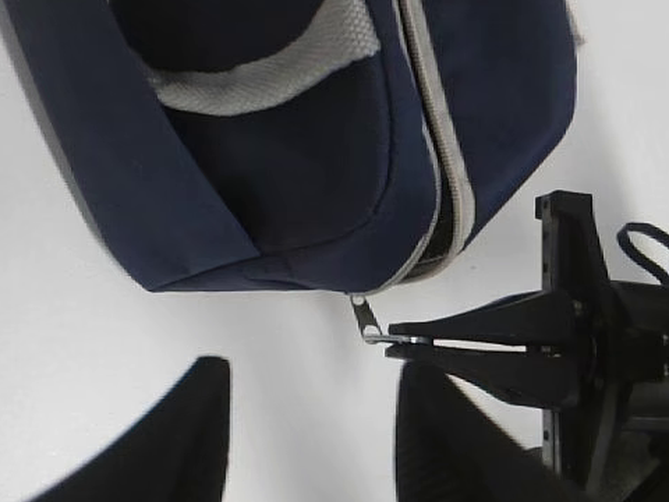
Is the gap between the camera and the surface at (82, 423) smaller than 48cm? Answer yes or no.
yes
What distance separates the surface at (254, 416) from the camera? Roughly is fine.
41cm
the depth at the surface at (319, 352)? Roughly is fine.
44cm
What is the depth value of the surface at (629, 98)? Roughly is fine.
58cm
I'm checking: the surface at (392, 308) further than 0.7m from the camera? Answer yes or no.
no
